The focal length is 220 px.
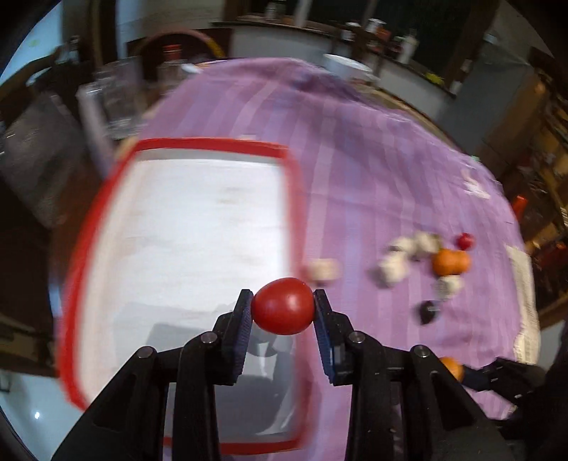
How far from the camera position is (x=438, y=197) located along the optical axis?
0.31 m

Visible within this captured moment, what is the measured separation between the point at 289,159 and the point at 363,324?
188mm

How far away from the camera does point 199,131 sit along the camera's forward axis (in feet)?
0.89

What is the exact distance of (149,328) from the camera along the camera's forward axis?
14.7 centimetres

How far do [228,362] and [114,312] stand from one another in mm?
151

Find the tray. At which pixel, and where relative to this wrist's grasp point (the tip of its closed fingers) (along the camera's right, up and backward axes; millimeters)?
(106, 227), offset (-189, 47, -48)

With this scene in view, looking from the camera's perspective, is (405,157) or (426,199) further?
(405,157)

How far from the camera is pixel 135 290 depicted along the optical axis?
16.0 centimetres

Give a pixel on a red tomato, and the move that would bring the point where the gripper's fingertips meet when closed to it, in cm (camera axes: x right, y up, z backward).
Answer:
(283, 305), offset (0.0, 0.0, 2.2)

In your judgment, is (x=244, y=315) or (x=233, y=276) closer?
(x=244, y=315)

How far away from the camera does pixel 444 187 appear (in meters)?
0.33

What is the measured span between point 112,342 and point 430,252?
1.123ft

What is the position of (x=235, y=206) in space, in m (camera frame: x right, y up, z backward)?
(-0.050, 0.034, -0.223)

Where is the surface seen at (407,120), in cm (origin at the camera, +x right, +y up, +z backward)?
(34.4, 32.8, -46.4)

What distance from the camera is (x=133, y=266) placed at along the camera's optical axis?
170 millimetres

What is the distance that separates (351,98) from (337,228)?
0.38 meters

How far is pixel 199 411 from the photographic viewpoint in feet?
0.14

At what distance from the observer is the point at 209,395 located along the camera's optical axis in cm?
5.1

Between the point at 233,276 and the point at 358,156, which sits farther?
the point at 358,156
